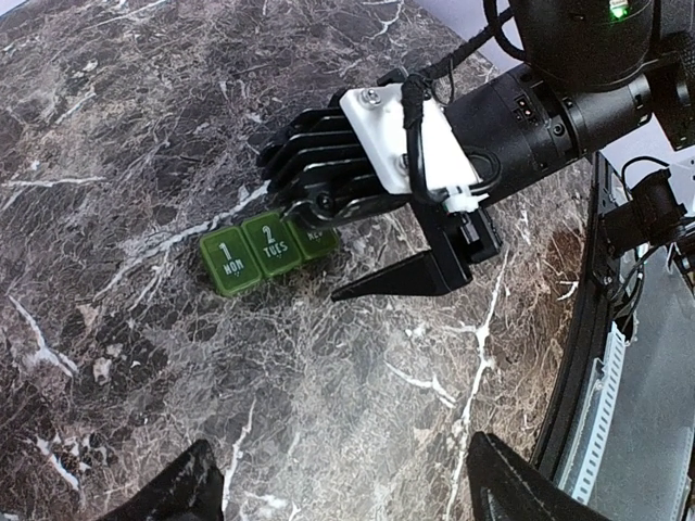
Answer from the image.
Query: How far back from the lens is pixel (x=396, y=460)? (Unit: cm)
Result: 23.8
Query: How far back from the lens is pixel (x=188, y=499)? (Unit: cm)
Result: 7.0
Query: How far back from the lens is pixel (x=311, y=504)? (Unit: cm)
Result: 20.7
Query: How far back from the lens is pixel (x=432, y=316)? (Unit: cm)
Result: 28.9
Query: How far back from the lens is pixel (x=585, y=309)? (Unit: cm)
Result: 37.4
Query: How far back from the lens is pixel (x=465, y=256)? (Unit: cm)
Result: 17.0
